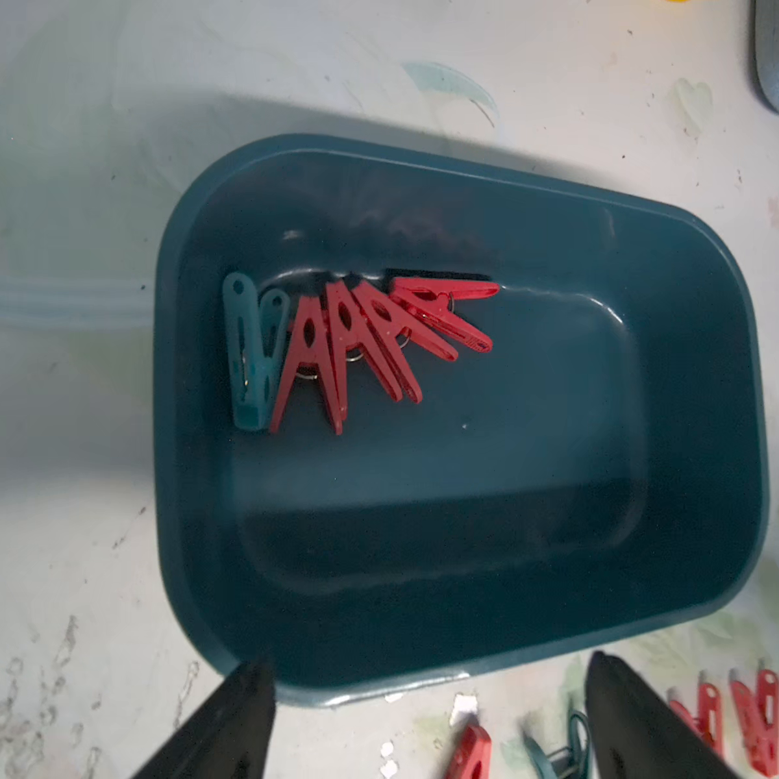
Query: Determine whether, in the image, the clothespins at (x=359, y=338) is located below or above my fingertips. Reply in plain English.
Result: In the image, the clothespins at (x=359, y=338) is above the fingertips.
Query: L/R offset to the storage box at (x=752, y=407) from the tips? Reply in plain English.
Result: That's 152 mm right.
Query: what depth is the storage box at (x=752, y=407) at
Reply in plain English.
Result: It's 205 mm away.
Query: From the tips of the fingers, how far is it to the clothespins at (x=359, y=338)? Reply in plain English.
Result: It's 132 mm.
